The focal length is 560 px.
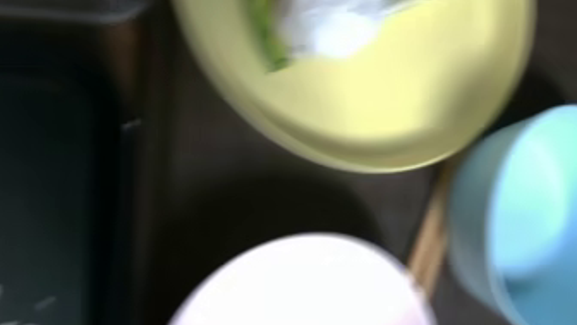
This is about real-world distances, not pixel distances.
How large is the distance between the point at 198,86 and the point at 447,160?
135mm

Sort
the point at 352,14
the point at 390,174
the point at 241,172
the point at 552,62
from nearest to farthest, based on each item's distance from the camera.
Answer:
the point at 352,14
the point at 241,172
the point at 390,174
the point at 552,62

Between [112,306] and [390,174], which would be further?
[390,174]

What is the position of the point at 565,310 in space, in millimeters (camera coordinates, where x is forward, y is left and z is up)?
(281, -151, -80)

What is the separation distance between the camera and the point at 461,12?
0.295 meters

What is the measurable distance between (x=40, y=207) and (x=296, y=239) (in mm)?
101

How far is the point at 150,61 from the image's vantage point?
0.247 m

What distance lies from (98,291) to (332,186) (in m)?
0.112

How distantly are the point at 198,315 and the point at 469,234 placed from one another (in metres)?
0.129

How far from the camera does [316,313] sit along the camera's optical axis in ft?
0.868

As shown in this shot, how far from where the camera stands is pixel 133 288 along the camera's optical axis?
0.240 metres

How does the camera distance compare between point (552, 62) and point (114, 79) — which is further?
point (552, 62)

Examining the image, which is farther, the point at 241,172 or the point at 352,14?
the point at 241,172

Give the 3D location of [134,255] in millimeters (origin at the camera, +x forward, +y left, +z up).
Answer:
(241, 62, -38)

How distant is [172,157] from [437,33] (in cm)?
14.9

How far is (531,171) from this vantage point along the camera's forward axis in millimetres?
310

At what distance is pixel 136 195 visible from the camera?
0.242 metres

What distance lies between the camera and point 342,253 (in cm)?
23.4

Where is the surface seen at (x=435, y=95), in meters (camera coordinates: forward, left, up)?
(0.290, -0.078, 0.036)

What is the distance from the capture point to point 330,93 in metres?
0.271

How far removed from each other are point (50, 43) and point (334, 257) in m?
0.140

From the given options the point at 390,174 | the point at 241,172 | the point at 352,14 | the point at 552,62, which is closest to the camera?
the point at 352,14

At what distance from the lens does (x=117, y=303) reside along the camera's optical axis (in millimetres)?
238
